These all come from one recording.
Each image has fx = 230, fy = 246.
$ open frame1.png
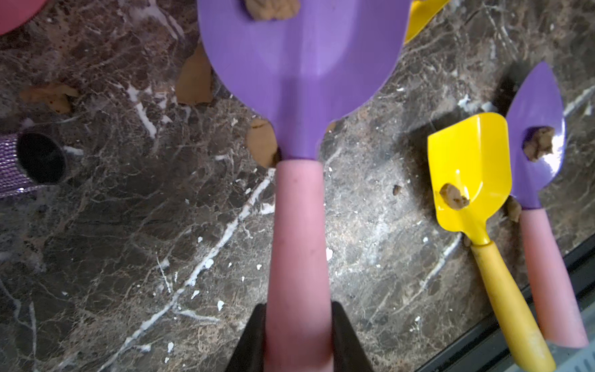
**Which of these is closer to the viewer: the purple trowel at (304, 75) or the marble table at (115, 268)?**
the purple trowel

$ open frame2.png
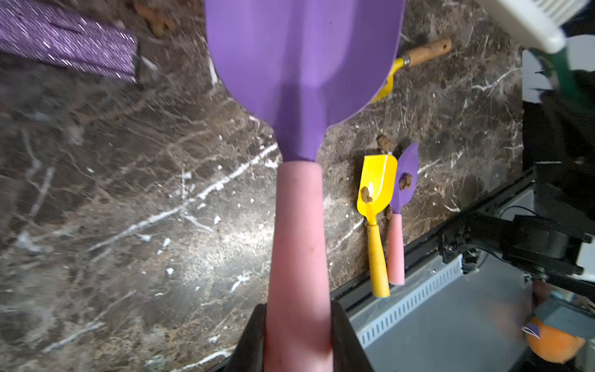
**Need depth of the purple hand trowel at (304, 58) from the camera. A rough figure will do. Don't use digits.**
nine centimetres

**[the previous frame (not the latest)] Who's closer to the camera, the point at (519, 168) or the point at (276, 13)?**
the point at (276, 13)

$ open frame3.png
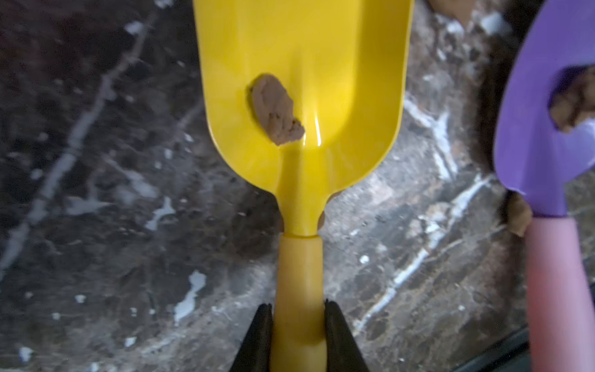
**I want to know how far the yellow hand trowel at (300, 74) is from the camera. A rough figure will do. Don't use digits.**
nine centimetres

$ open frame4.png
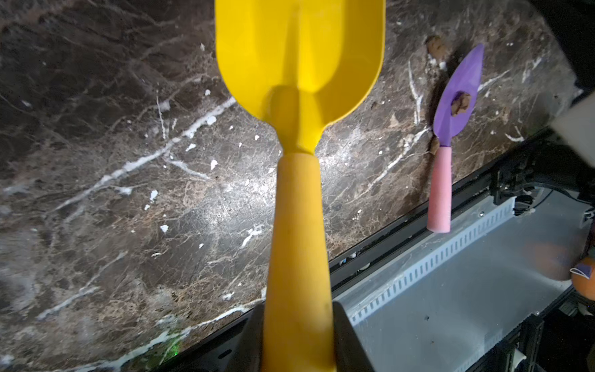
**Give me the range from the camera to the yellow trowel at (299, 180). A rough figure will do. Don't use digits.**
eight centimetres

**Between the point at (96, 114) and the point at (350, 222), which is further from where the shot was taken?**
the point at (350, 222)

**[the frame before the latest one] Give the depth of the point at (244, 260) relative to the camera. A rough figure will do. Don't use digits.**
twelve centimetres

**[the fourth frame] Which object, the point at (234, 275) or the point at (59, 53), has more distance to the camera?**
the point at (234, 275)

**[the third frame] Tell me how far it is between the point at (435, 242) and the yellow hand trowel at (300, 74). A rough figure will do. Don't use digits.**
eleven centimetres

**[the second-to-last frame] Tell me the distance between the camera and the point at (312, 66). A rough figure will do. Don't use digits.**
nine centimetres

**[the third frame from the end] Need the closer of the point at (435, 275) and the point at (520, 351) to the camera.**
the point at (435, 275)

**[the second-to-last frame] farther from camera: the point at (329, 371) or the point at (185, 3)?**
the point at (185, 3)

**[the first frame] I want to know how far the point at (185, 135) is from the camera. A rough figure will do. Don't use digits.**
eighteen centimetres

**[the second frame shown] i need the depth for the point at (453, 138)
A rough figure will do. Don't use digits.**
forty-five centimetres

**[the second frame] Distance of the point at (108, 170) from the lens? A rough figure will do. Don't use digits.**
twenty-one centimetres

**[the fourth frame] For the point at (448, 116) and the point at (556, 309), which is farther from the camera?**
the point at (556, 309)

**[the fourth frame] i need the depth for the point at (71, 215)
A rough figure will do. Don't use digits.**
seventeen centimetres

